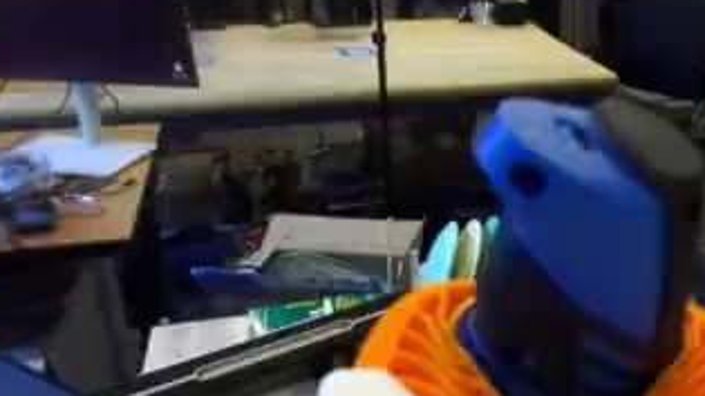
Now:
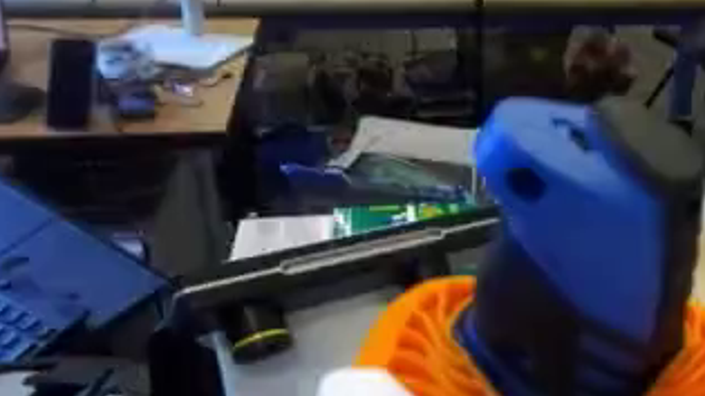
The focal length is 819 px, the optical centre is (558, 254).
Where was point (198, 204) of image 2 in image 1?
[102, 317]
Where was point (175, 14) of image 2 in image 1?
[72, 123]
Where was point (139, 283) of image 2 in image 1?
out of view
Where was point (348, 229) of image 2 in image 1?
[263, 329]
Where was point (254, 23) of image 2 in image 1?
[155, 128]
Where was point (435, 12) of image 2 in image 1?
[340, 106]
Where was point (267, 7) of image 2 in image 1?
[168, 111]
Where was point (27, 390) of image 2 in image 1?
out of view
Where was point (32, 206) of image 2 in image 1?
out of view
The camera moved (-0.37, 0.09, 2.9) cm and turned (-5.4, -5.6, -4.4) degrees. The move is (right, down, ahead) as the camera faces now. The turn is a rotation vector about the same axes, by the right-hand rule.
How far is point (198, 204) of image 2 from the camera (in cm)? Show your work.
Same point in image 1: (102, 317)
Lens distortion: small
Without the rotation = (102, 317) rotated by (5.4, 5.6, 4.4) degrees = (202, 208)
Parallax in x = 202 - 198 = 4 px, too small to triangulate
Depth ≈ 171.1 cm
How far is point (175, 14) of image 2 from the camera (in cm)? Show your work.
Same point in image 1: (72, 123)
Lens distortion: small
Without the rotation = (72, 123) rotated by (5.4, 5.6, 4.4) degrees = (180, 18)
Parallax in x = 180 - 175 = 5 px, too small to triangulate
Depth ≈ 193.0 cm
